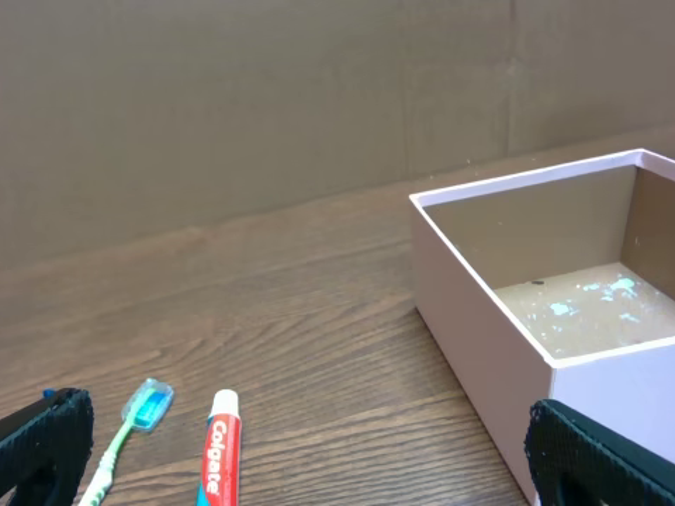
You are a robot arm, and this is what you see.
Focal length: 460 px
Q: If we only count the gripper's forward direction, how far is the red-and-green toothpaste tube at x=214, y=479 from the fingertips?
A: About 0.105 m
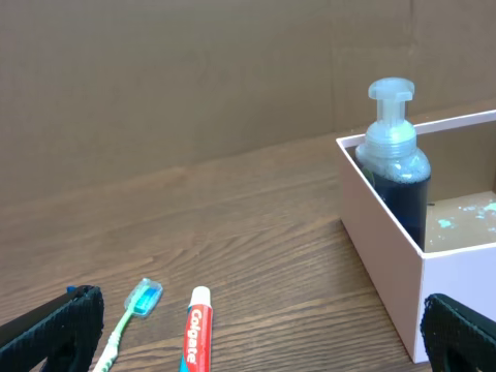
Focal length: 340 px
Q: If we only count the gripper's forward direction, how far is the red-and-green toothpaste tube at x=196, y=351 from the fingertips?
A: About 0.105 m
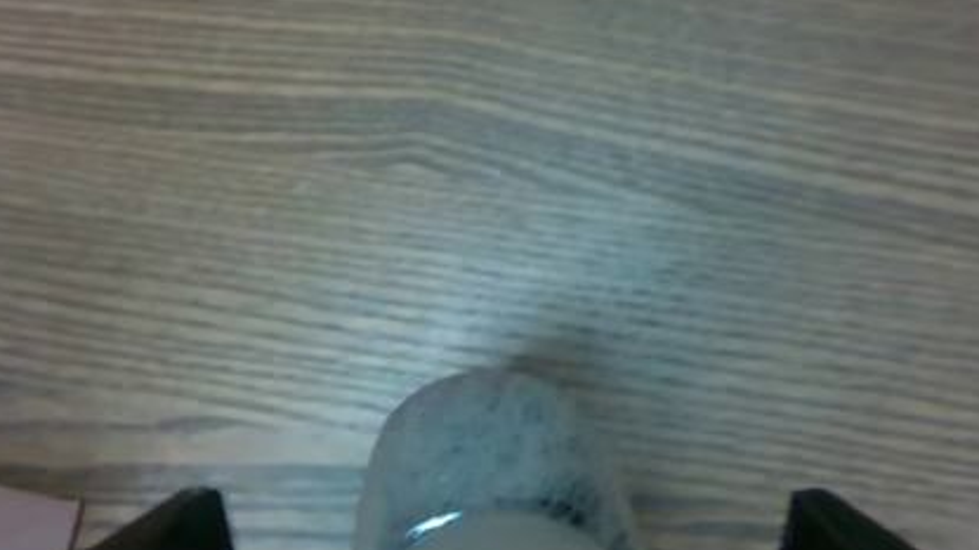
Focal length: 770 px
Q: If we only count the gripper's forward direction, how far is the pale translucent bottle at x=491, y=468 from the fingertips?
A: About 0.025 m
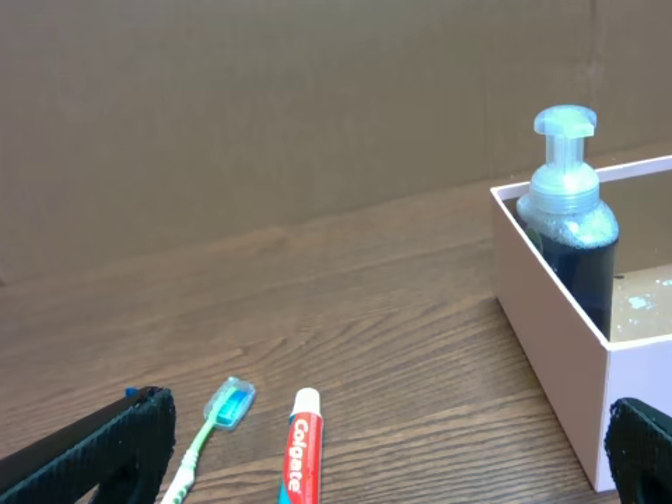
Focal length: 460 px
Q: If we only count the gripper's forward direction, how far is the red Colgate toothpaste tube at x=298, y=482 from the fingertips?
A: About 0.102 m
